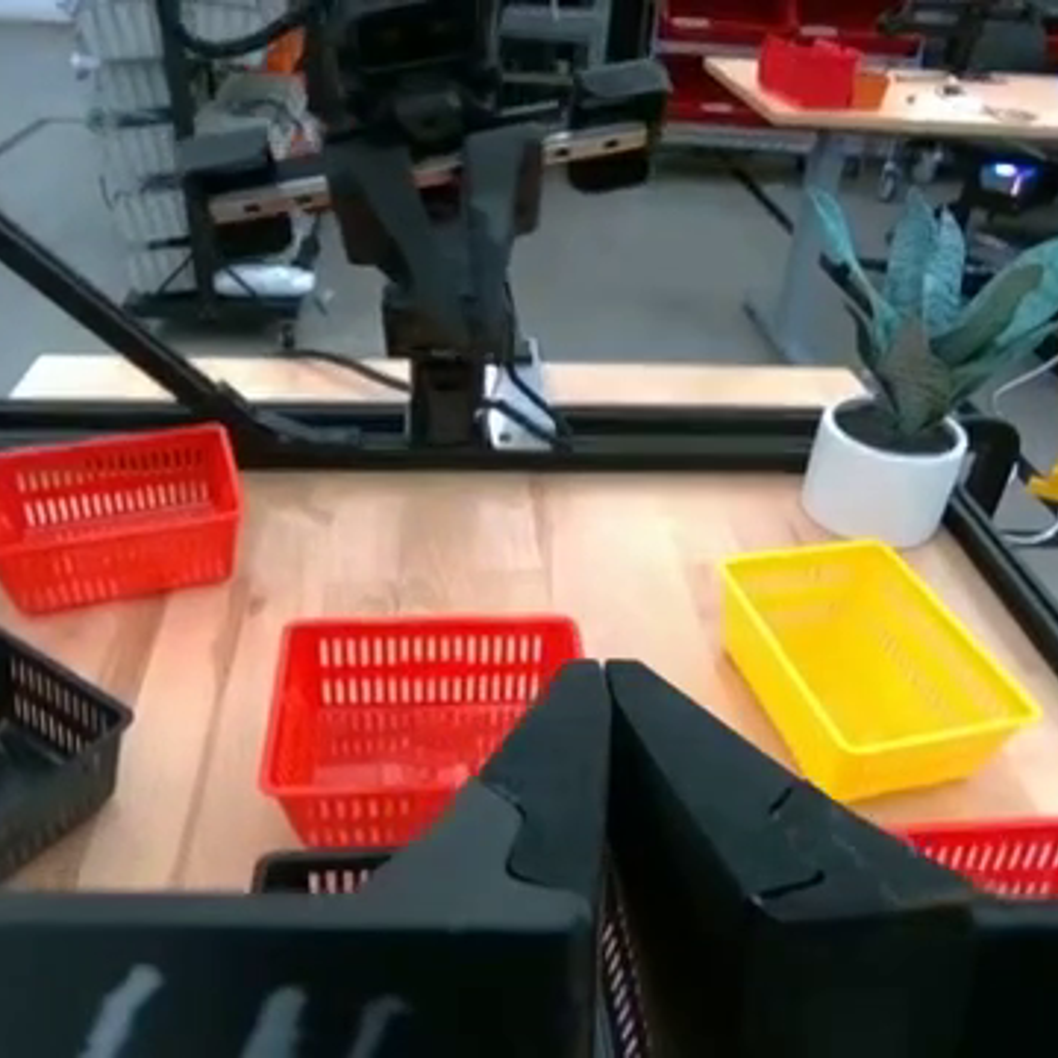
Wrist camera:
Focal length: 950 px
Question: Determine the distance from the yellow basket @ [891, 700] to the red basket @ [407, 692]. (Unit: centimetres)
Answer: 27.2 cm.

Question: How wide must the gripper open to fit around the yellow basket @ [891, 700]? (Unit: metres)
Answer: 0.155 m.

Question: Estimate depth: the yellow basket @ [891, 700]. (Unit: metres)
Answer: 0.535 m.

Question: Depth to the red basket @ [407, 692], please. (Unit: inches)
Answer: 19.9 in.

